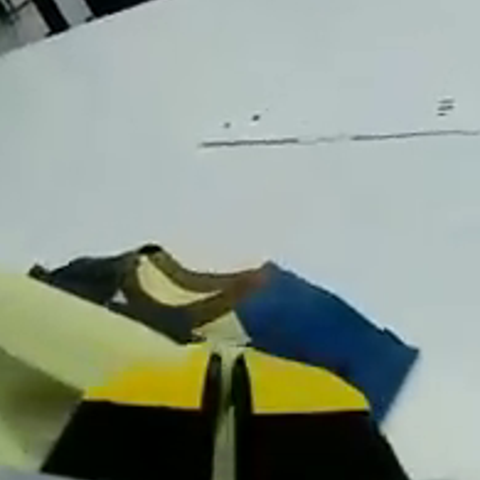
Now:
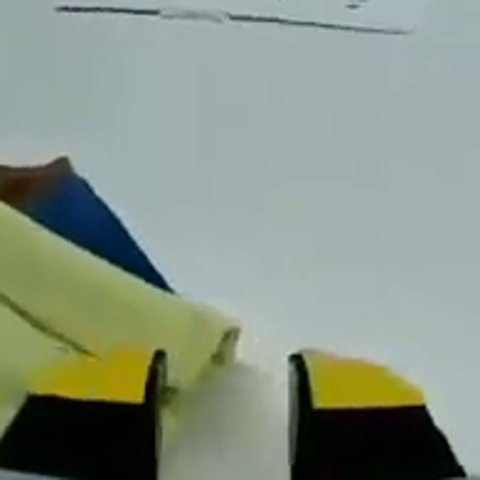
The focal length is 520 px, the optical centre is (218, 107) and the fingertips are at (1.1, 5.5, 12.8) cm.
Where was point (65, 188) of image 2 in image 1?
[281, 284]
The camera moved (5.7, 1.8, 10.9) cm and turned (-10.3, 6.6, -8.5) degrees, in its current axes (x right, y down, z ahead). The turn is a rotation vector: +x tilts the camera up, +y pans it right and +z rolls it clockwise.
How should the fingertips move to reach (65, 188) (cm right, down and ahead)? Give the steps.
In image 1: (281, 284)
Lens distortion: small
Corrected for the turn = (281, 284) rotated by (10.3, -6.6, 8.5) degrees = (201, 187)
Disparity in x = 201 − 65 = 136 px
Pixels from centre = 201 − 218 = -17 px
Depth = (focal length × move right − pixels from centre × move ahead) / disparity = (520 × 5.7 − (-17) × 10.9) / 136 = (2964 − (-185.3)) / 136 = 3149.3 / 136 = 23.2 cm
Right of the camera ≈ -7.1 cm
Down from the camera ≈ 3.8 cm
From the fingertips = (right, down, depth) − fingertips = (-7.1, 3.8, 23.2) − (1.1, 5.5, 12.8) = (-8.2, -1.7, 10.4) cm
Would the fingertips close on that exact spot? no
